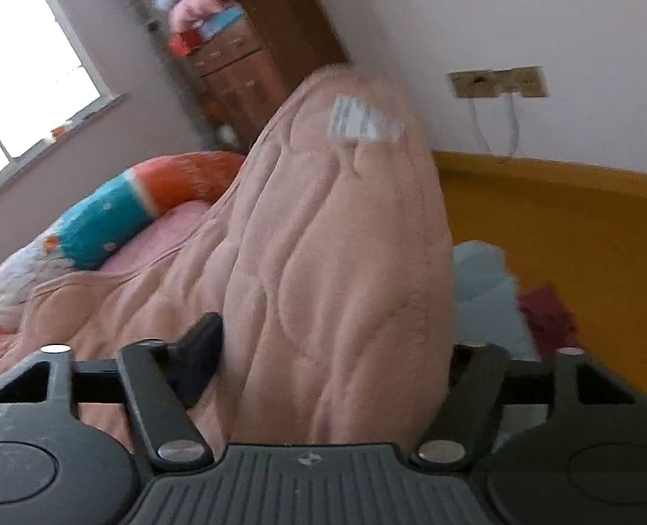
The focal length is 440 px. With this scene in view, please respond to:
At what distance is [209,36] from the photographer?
4.962 feet

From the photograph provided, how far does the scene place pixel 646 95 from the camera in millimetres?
678

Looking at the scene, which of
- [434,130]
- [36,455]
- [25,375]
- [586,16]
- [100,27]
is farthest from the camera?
[100,27]

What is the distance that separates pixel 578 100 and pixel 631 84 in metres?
0.156

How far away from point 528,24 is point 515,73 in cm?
15.2

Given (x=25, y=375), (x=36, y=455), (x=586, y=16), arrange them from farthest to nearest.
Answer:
(x=586, y=16), (x=25, y=375), (x=36, y=455)

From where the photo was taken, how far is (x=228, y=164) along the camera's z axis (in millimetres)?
1098

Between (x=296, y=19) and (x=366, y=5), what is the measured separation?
297 millimetres

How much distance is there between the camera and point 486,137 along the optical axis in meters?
1.182

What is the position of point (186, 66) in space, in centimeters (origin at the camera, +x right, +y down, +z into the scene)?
(-66.9, -94.3, 192.1)

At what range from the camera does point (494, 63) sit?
96.5 centimetres

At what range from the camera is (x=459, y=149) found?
4.333ft

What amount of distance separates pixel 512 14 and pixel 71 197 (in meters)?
2.179

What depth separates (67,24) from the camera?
5.857 feet

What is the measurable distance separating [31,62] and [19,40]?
0.157m

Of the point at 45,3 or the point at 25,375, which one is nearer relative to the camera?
the point at 25,375

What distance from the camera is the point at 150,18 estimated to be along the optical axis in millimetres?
1911

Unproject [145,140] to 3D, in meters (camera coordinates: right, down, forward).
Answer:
(-0.960, -0.641, 2.182)

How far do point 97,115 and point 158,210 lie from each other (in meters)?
1.481

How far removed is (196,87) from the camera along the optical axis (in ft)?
6.577

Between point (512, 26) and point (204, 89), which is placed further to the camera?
point (204, 89)

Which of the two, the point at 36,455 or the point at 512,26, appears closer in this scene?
the point at 36,455

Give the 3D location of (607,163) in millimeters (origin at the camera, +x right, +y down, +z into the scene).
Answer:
(687, -221, 888)
